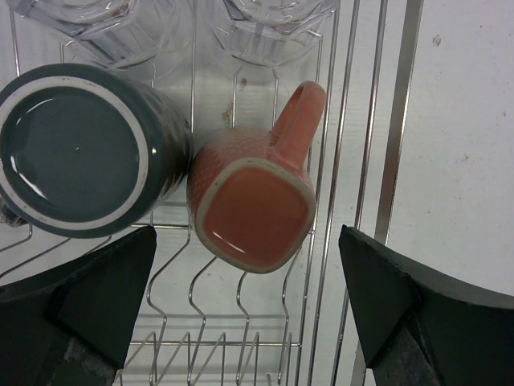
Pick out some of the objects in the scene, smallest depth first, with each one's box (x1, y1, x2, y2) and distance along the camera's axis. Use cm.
- pink mug: [187, 82, 326, 273]; 13.8 cm
- clear drinking glass: [199, 0, 338, 68]; 14.0 cm
- clear drinking glass: [6, 0, 193, 68]; 14.4 cm
- dark green mug: [0, 64, 193, 238]; 14.5 cm
- clear drinking glass: [0, 196, 27, 228]; 17.7 cm
- metal dish rack: [0, 0, 423, 386]; 29.7 cm

